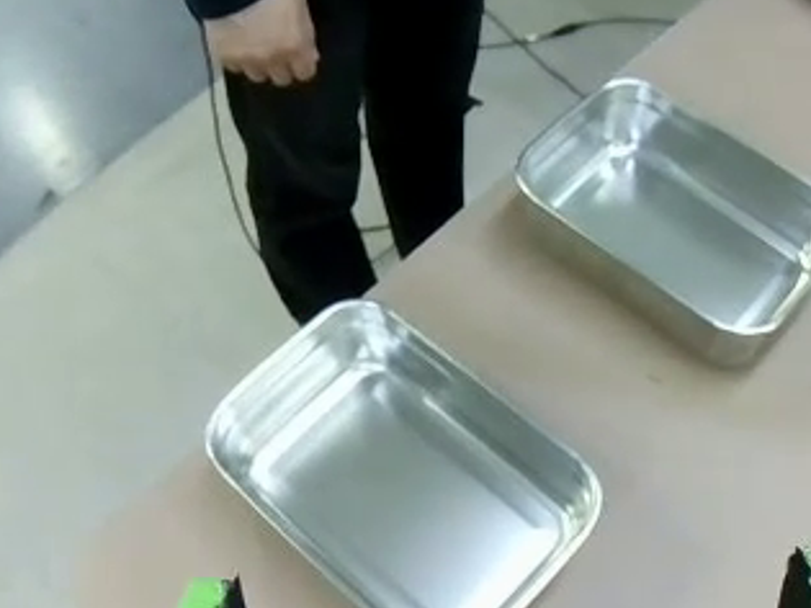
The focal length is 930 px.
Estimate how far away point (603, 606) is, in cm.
47.1
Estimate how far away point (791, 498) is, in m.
0.495
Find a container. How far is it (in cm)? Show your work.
Position in the image: (683, 220)
Opposite edges: (555, 126), (801, 300)
Size in pixels = √((801 - 555)² + (300 - 126)²) = 301 px
True size ≈ 18.8 cm
Depth = focal length × true size / size in pixels = 930 × 18.8 / 301 = 58.1 cm
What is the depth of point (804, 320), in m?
0.555
